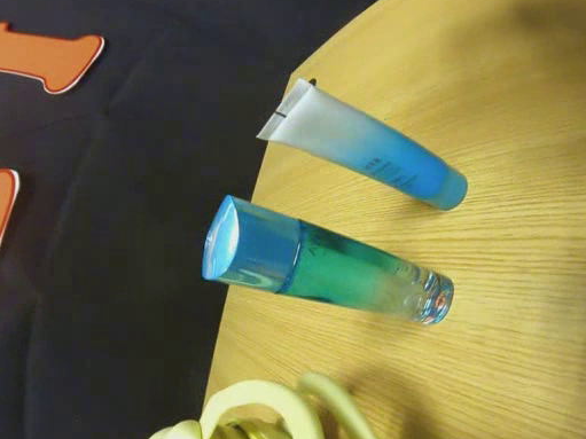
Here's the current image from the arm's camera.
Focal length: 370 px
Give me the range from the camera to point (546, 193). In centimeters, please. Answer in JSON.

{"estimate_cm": 18.5}

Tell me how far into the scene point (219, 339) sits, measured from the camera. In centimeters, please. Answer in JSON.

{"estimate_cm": 57.3}

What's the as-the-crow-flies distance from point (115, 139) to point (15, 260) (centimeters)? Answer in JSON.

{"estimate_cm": 27.4}

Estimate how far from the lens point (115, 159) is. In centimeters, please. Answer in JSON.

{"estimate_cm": 55.5}

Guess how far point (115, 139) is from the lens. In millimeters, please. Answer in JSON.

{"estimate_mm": 562}

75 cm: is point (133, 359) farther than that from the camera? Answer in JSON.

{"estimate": false}

